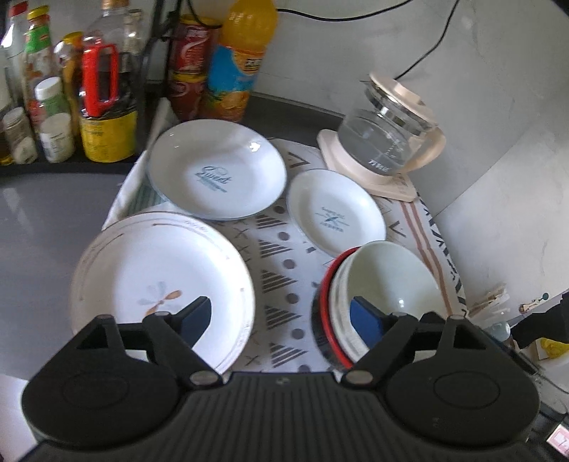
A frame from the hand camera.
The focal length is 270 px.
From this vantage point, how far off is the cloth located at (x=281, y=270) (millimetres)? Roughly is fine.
348

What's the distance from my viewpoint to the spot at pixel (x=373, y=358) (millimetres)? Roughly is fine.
69

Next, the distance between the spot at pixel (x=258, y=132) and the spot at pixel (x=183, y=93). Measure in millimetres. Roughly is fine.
162

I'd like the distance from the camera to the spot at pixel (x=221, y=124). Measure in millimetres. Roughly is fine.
411

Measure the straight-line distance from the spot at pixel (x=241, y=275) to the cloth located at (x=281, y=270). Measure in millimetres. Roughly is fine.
70

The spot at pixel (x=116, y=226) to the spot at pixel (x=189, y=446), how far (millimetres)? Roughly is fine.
293

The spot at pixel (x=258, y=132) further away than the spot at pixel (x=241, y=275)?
Yep.

